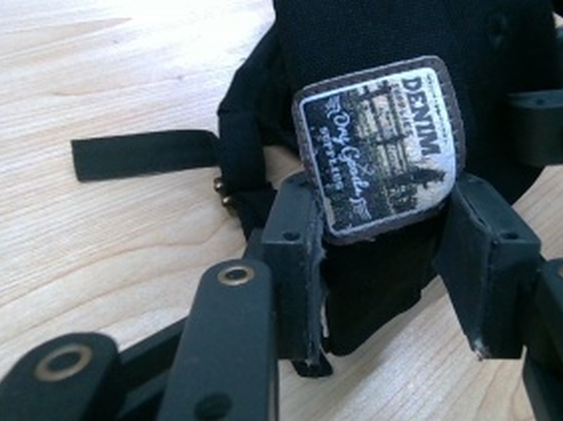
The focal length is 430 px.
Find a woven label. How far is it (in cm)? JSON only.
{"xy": [376, 116], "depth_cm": 9.2}
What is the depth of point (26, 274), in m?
0.146
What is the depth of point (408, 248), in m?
0.098
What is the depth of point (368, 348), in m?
0.150
